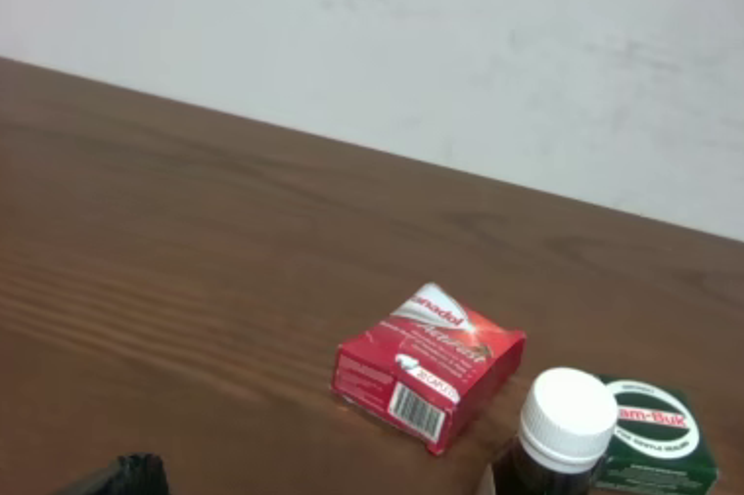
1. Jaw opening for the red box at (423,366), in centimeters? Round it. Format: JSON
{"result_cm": 7}
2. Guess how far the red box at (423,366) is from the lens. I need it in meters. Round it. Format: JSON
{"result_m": 0.32}
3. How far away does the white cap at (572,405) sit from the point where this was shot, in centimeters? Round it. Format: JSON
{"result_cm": 20}
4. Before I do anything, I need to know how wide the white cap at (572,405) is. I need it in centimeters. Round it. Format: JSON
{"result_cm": 3}
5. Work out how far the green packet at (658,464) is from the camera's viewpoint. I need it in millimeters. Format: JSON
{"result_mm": 315}
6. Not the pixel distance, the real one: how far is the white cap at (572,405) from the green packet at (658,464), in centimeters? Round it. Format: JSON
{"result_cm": 14}
